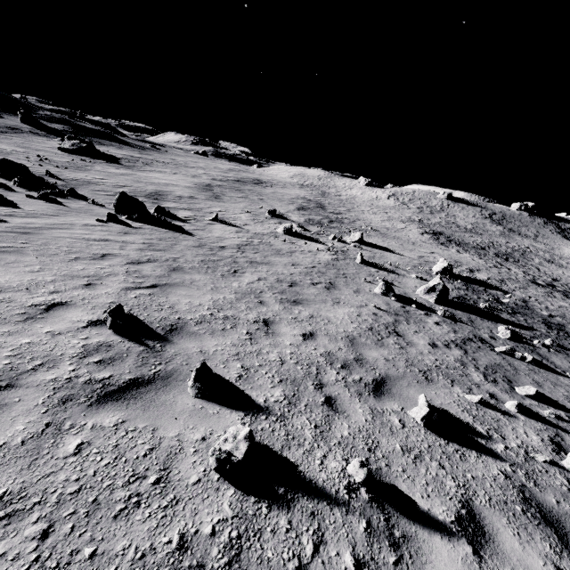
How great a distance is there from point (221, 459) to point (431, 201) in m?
80.0

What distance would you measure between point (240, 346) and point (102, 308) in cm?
277

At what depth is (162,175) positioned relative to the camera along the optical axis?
139 feet

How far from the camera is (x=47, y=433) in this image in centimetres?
279

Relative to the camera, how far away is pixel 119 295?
6.31 m

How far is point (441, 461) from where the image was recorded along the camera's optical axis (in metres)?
3.77

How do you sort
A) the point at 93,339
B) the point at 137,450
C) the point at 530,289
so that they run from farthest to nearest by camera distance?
the point at 530,289, the point at 93,339, the point at 137,450

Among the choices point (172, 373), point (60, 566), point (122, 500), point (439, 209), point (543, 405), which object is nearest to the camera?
point (60, 566)

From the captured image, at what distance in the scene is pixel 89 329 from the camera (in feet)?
15.4

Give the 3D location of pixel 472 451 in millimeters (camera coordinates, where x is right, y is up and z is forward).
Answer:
(2711, -2415, 4121)

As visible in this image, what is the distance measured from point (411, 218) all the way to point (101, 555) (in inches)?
2330

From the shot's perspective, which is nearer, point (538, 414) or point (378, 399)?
point (378, 399)

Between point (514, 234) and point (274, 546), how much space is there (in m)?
72.7

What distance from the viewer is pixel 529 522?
3188mm

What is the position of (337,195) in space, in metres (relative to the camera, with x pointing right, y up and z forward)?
(12.70, 21.45, 68.31)

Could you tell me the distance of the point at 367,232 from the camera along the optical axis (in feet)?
104

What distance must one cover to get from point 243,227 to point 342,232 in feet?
38.7

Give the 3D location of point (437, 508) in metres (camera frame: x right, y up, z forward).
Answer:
(1.64, -2.40, 3.06)

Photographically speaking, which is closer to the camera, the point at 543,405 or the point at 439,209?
the point at 543,405

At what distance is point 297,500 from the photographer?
2756 mm

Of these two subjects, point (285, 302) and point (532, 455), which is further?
point (285, 302)

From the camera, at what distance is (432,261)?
958 inches

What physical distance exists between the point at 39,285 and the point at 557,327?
835 inches
